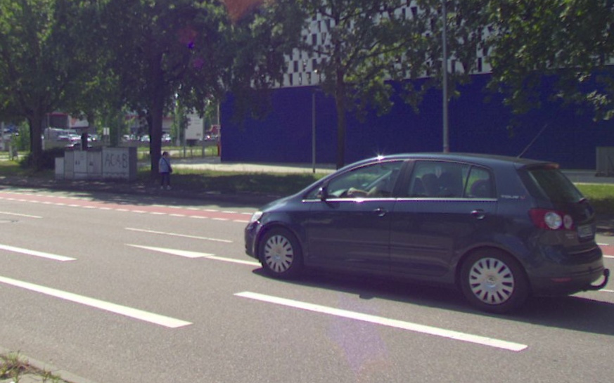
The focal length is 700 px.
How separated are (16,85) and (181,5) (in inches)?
665

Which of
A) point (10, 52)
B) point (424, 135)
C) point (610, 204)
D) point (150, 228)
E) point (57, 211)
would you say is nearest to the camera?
point (610, 204)

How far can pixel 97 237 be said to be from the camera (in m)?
12.3

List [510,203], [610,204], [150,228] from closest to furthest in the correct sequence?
[610,204]
[510,203]
[150,228]

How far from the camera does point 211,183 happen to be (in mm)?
30536

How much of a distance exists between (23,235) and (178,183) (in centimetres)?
1858

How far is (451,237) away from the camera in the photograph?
24.1ft

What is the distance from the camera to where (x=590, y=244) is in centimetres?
669

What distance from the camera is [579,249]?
672 centimetres

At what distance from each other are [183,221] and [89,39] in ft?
43.1

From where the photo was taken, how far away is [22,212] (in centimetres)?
1728

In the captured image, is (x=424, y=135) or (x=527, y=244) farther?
(x=424, y=135)

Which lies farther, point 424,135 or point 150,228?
point 424,135

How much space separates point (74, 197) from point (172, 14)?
7.61 m

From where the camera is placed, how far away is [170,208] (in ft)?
67.1

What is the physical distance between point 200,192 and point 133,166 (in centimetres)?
604

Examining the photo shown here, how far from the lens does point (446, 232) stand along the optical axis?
24.2 ft

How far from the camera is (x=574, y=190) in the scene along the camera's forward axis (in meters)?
6.91

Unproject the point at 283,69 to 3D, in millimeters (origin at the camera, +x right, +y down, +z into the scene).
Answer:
(-1112, -5249, 30740)

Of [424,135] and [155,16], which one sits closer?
[155,16]

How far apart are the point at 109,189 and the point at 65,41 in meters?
6.28

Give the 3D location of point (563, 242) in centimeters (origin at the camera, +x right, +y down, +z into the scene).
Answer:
(228, 43, 680)

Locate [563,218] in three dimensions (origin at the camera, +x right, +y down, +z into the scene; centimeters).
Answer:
(229, 22, 678)
